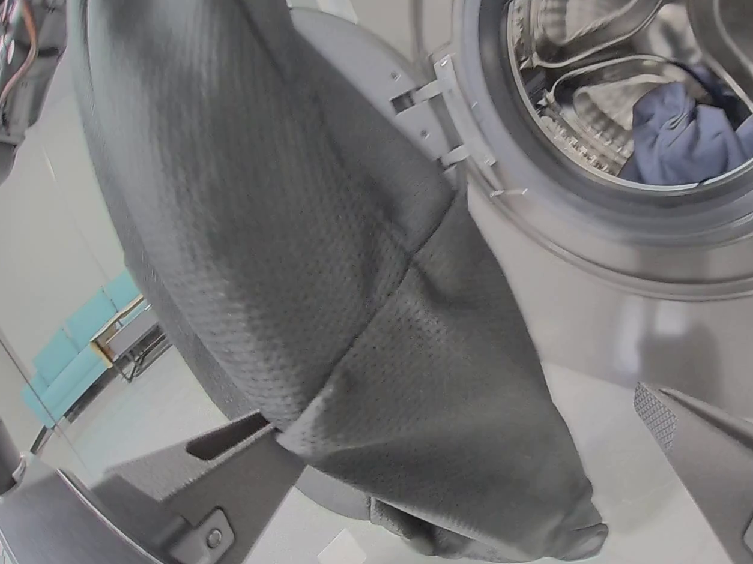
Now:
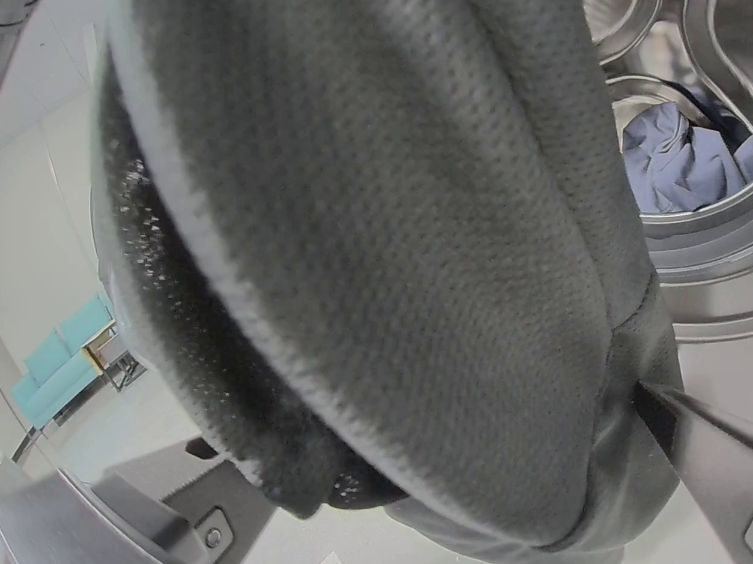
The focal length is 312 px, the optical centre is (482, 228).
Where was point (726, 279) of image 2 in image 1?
[723, 245]
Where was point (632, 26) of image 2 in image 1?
[641, 7]
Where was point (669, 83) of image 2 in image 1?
[675, 62]
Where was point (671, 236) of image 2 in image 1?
[677, 205]
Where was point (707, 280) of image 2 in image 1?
[706, 245]
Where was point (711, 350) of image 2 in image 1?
[708, 309]
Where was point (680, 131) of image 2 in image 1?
[686, 109]
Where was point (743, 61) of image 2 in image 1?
[745, 43]
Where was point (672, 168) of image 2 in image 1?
[678, 144]
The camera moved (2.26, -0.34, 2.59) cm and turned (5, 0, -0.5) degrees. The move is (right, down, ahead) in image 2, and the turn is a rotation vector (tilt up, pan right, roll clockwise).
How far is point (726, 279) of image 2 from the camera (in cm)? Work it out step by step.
In image 1: (723, 245)
Lens distortion: too large to triangulate
Estimated depth ≈ 19.7 cm
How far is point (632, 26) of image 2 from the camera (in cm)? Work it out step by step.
In image 1: (641, 7)
Lens distortion: too large to triangulate
Estimated depth ≈ 37.0 cm
